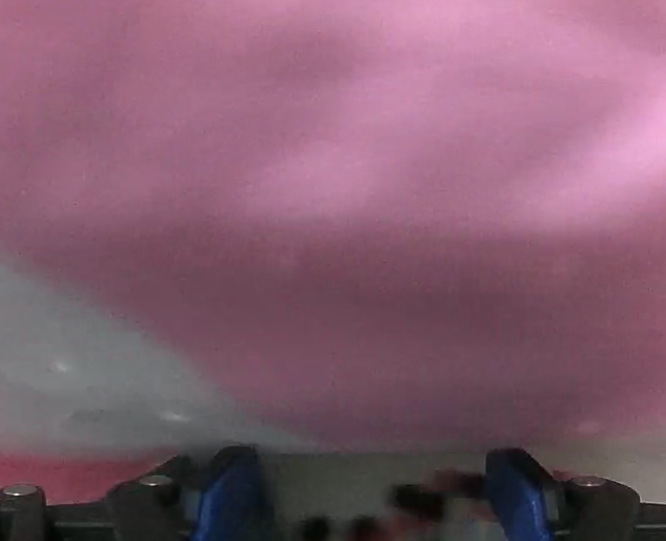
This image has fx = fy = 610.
Along the viewing direction, how far away is pixel (569, 515)? Roughly 8.7 centimetres.
Where along the depth axis is pixel (473, 106), counting from the camera? Roughly 7.1 centimetres.
what's the real distance pixel (569, 515) to pixel (539, 257) Roughly 4.1 centimetres.
How much distance lies between pixel (598, 145) and pixel (473, 106), point to point? Roughly 1.7 centimetres.
What's the as-the-crow-flies distance from pixel (245, 339) to pixel (403, 107)? Roughly 4.8 centimetres.
What depth would a depth sensor at the camera report for pixel (245, 339)? Roughly 10.1 centimetres.
Pixel (598, 145): less than 20 centimetres from camera? True or false? True.
Camera distance of pixel (403, 107)? Roughly 7.2 centimetres.
